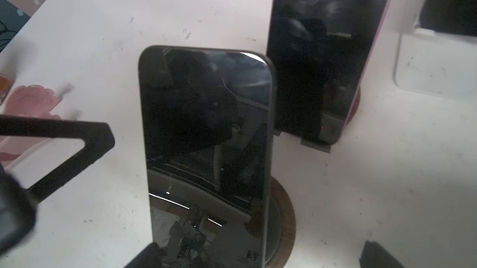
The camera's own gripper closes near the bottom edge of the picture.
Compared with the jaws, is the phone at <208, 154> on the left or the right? left
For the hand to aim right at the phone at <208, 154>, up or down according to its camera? up
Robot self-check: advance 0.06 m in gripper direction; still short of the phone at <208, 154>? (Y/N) N
